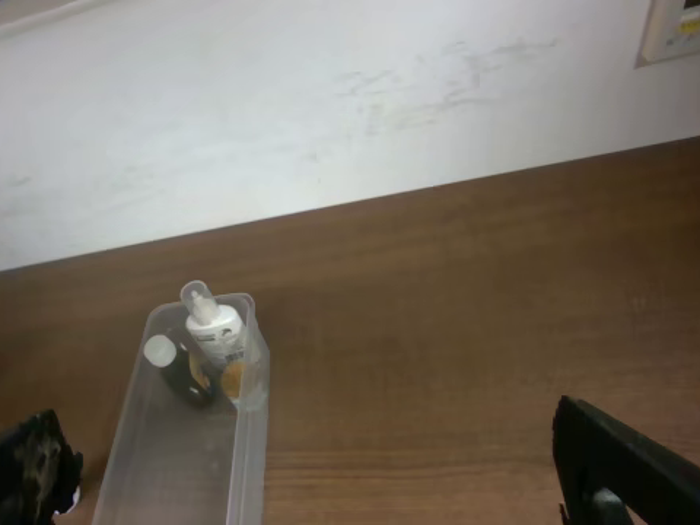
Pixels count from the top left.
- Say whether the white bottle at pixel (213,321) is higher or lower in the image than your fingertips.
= higher
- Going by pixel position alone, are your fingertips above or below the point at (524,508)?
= above
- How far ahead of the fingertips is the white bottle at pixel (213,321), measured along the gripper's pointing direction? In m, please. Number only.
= 0.378
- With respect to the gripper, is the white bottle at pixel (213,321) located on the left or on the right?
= left
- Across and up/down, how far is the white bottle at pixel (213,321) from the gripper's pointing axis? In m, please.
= left by 0.086, then down by 0.208
